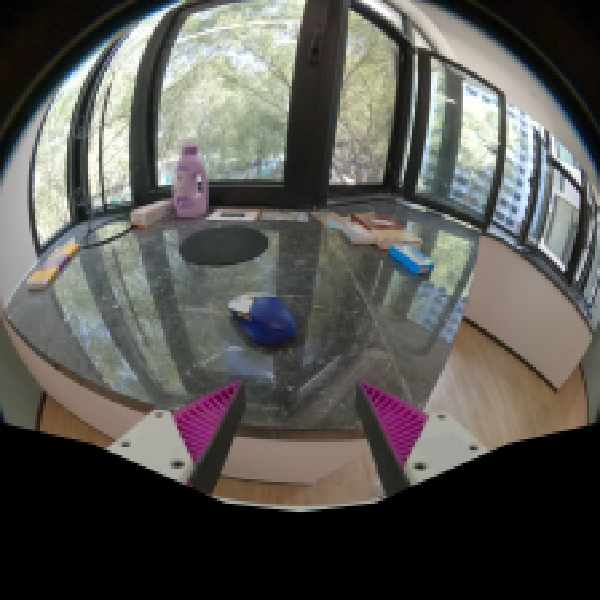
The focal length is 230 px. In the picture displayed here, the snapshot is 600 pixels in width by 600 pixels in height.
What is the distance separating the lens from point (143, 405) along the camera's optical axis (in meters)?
0.215

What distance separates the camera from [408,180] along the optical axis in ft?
3.685

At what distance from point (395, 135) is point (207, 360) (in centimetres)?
140.0

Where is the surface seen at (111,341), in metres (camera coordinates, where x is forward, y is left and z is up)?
(0.266, 0.292, -0.065)

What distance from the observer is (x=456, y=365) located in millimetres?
1390

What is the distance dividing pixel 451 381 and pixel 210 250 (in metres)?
1.608

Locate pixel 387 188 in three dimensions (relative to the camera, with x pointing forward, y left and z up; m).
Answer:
(1.205, -0.510, 0.650)

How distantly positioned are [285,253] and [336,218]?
1.105ft

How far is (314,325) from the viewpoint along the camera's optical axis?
349 millimetres

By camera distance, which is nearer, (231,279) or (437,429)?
(437,429)

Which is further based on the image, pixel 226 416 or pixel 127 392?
pixel 127 392

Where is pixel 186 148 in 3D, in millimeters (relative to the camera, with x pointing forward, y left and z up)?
(540, 349, 460)

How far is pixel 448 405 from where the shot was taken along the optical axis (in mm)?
1133

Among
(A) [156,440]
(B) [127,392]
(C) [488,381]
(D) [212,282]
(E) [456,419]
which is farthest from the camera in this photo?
(C) [488,381]

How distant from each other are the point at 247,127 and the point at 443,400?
1.721 metres

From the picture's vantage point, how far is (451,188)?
107.7 cm

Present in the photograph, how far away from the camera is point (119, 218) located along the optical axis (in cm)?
70.6

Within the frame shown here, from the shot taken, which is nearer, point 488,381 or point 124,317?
point 124,317

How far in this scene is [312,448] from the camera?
0.424 meters

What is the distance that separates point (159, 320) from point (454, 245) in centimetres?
95.8

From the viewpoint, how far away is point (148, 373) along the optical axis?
24.3 centimetres

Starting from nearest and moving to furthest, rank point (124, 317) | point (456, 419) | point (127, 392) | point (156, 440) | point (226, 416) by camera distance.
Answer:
point (156, 440) < point (226, 416) < point (127, 392) < point (124, 317) < point (456, 419)

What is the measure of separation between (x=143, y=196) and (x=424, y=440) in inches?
40.93
